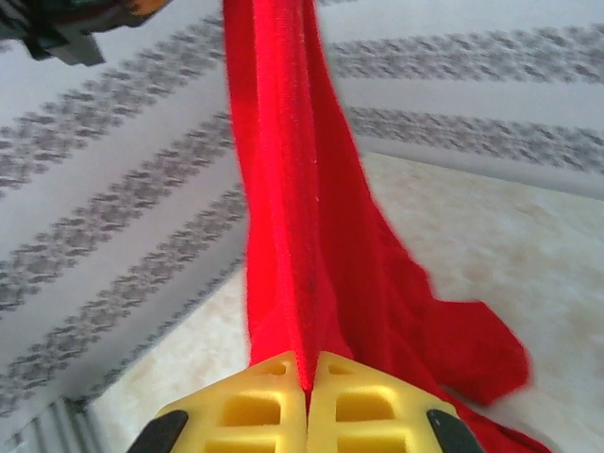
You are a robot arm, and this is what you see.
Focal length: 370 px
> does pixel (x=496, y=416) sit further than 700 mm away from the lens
no
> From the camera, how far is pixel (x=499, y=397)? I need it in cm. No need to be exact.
The camera is 39 cm from pixel (x=499, y=397).
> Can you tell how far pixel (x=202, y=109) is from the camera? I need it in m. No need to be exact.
Depth: 0.62 m.
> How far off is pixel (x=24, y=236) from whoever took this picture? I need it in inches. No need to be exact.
Roughly 20 in from the viewpoint.
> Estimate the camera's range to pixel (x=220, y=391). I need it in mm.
It's about 70 mm away.
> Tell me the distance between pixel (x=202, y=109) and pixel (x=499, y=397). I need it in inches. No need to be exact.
Just about 23 in.
